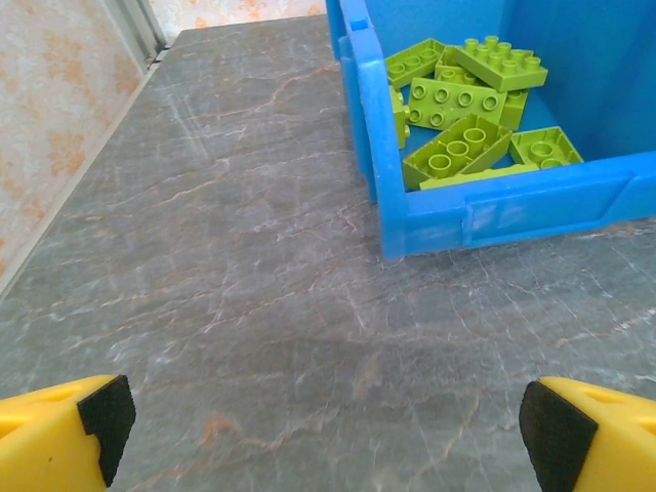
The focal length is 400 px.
Query: Which sits further from the lens, pixel (x=623, y=449) or the tray seen at (x=513, y=210)?
Result: the tray seen at (x=513, y=210)
Query: What's the distance to the green legos seen at (x=461, y=103) from the camera position?
Result: 26.6 cm
Query: depth from camera for pixel (x=437, y=287)
Result: 22.0 cm
Query: Tell me the distance from the camera to pixel (x=248, y=424).
Result: 19.2 cm
Query: Not the pixel distance, the real one: how far is the tray seen at (x=513, y=210) from the green legos seen at (x=461, y=103)?
Result: 11.2 cm
Query: Of pixel (x=421, y=295) and pixel (x=486, y=66), which one is farther from the camera?
Result: pixel (x=486, y=66)
Query: camera to pixel (x=488, y=263) distance pls
Result: 22.3 cm
